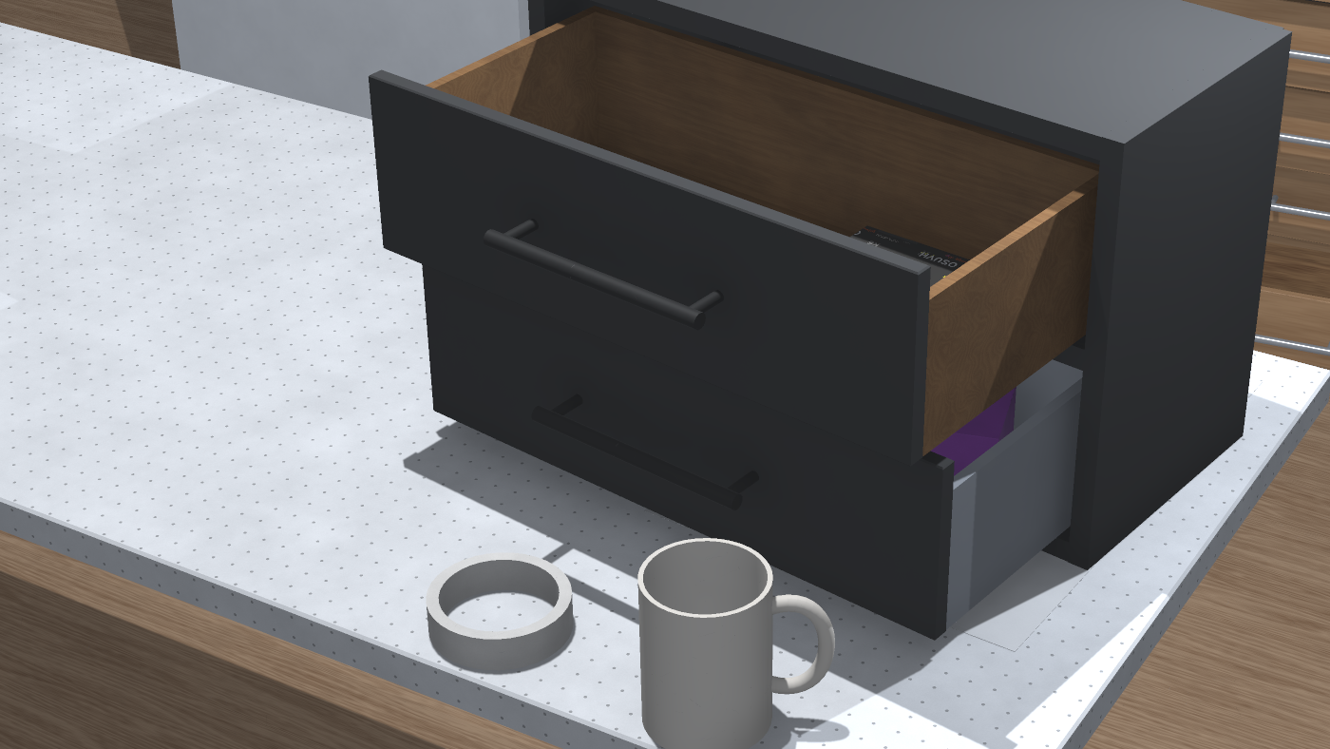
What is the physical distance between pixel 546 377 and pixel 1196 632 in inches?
59.39

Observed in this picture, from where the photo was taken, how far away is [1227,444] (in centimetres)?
172.2

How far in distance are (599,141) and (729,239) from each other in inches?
14.58

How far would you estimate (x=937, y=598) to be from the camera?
4.920ft

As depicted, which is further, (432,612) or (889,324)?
(432,612)

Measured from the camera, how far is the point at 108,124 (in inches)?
87.15

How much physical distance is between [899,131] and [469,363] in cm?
34.0

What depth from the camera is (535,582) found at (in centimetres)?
158.8

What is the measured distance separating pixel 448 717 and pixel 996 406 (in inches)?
52.75

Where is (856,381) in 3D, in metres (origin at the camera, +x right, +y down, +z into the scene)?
(0.110, 0.004, 1.419)

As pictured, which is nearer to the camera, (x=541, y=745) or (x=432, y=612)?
(x=432, y=612)

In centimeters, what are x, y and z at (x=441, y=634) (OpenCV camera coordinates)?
(-13.9, 16.1, 153.2)

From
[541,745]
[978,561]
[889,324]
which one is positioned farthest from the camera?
[541,745]

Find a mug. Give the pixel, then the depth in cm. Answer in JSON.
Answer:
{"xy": [715, 655], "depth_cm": 141.3}

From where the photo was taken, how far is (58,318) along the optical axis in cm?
191.3

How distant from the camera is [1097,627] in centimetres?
155.3

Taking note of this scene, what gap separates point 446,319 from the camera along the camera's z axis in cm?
170.1

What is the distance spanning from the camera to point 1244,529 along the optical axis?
3.13 metres
